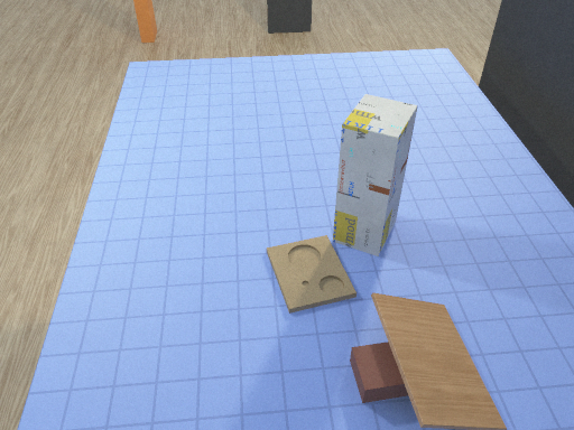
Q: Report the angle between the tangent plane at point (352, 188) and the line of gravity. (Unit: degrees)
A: 0
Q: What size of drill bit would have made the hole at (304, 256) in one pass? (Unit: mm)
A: 43
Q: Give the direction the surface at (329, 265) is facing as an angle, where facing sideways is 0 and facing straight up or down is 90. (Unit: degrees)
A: 90
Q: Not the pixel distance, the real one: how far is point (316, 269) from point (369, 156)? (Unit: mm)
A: 163
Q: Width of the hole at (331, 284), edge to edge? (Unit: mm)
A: 31
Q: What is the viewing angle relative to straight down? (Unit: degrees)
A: 48
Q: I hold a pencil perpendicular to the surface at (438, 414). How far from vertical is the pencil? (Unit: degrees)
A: 24
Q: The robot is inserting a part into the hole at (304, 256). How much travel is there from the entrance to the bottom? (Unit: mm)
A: 4
